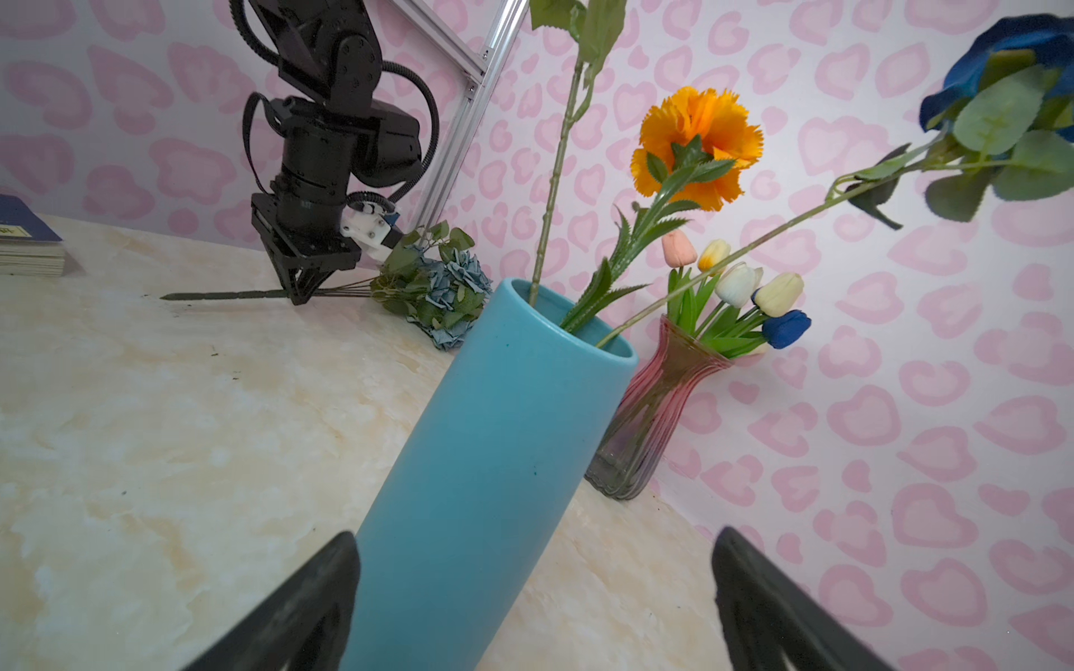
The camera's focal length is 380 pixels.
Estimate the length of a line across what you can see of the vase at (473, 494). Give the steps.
True span ≈ 8.0 cm
Opposite edges: (400, 454), (550, 536)
Span in pixels = √((550 - 400)² + (536 - 454)²) = 171 px
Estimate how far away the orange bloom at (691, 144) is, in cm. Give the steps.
True span ≈ 7.3 cm
Opposite edges: (640, 132), (756, 160)
Span in pixels = √((756 - 640)² + (160 - 132)²) = 119 px
Depth = focal length · true span / span in pixels = 380 · 7.3 / 119 = 23.3 cm
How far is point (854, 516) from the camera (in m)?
0.47
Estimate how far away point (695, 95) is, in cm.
23.4
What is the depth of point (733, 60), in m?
0.55
